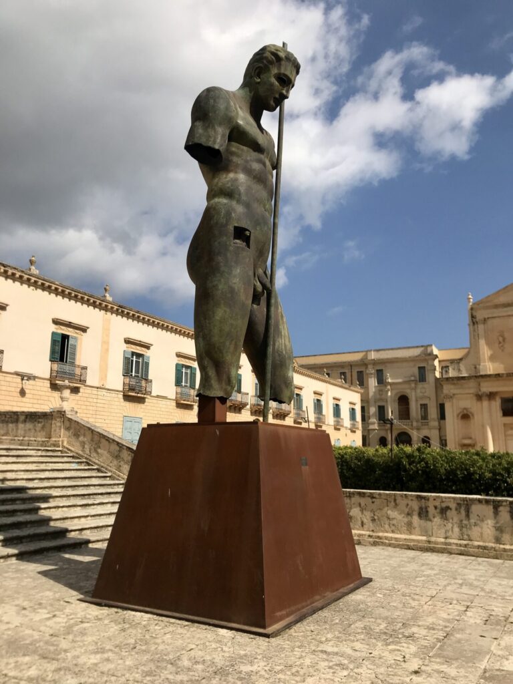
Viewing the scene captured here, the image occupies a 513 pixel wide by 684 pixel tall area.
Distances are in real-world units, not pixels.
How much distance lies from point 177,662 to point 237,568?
77 centimetres

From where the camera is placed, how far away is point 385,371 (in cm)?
5091

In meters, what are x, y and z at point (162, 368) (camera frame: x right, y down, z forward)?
(-4.74, 1.33, 27.31)

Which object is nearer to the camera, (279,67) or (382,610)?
(382,610)

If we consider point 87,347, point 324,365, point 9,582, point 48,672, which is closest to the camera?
point 48,672

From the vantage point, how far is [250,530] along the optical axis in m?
3.46

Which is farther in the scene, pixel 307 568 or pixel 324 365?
pixel 324 365

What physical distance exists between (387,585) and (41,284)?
66.6 feet

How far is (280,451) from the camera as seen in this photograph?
389cm

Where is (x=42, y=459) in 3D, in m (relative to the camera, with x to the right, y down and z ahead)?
(-4.11, 2.27, 10.39)

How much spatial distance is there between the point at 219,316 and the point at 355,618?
2.31 metres

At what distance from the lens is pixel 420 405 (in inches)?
1929

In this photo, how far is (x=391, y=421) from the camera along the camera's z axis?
39.7 feet

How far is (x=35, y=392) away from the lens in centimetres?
2138

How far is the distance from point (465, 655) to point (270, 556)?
3.94 feet

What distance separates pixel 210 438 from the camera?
386 centimetres

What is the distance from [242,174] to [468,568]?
4.66 meters

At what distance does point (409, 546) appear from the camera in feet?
22.9

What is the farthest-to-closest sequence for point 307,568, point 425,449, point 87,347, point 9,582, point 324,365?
point 324,365 → point 87,347 → point 425,449 → point 9,582 → point 307,568

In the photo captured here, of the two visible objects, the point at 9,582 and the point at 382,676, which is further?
the point at 9,582

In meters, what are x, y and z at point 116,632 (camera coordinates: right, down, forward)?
(-0.81, 1.68, 3.13)

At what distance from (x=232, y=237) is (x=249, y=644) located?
2.83 meters

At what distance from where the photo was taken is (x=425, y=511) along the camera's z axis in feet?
23.2
